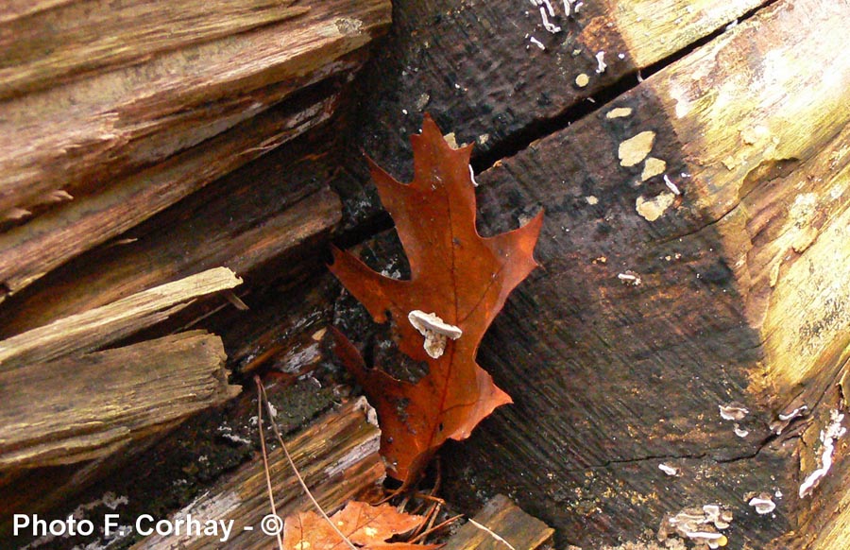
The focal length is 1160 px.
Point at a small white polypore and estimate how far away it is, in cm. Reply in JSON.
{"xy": [433, 331], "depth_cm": 41.5}
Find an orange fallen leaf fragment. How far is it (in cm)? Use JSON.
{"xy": [434, 302], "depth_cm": 41.4}
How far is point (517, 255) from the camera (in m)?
0.386
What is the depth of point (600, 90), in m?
0.387
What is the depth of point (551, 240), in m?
0.401
